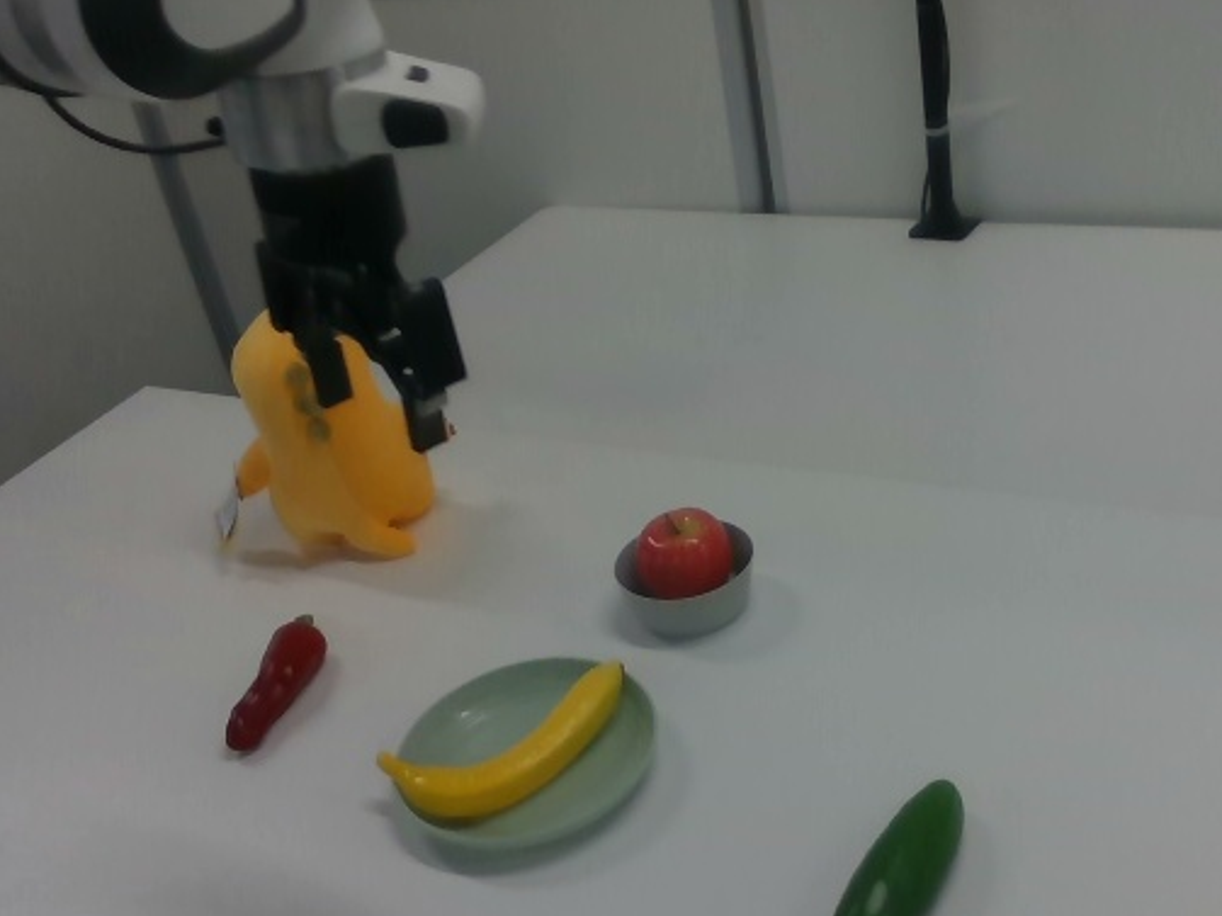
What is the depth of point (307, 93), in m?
0.72
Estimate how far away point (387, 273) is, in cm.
79.0
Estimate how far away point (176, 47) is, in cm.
63.0
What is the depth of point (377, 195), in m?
0.77
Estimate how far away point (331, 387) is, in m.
0.89
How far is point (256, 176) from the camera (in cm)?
77.4
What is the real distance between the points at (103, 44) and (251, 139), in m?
0.12
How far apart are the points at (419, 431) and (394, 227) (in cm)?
11.3
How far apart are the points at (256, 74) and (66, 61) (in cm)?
10.2
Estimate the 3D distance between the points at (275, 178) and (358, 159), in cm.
4.6
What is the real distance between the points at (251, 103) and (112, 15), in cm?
11.0
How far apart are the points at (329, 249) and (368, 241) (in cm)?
2.0
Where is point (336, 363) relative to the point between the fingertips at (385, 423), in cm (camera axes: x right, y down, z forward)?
-3.2, -3.7, 1.3
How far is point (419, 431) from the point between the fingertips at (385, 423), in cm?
5.2
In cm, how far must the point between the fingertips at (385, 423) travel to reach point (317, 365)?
5.4
